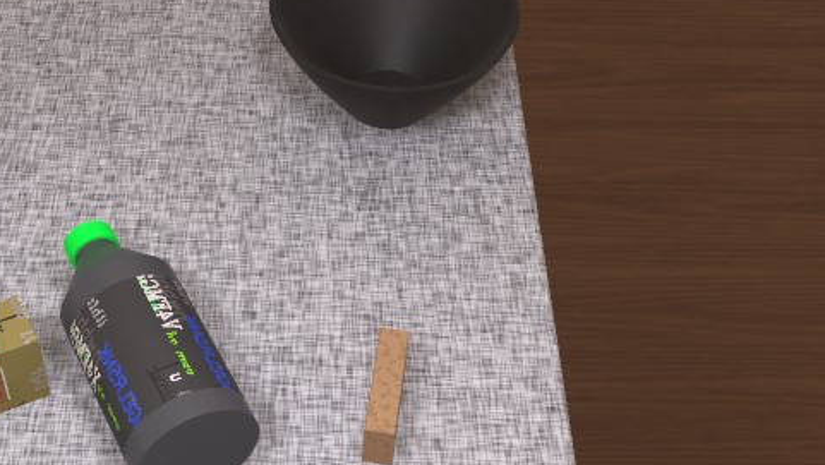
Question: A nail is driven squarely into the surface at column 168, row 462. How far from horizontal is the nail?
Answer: 0 deg

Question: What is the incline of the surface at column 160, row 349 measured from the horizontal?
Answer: 1 deg

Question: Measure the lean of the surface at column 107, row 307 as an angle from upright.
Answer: 66 deg

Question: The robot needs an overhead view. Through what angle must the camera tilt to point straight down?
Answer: 42 deg

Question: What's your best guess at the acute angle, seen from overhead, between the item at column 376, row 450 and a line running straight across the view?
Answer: 84 deg

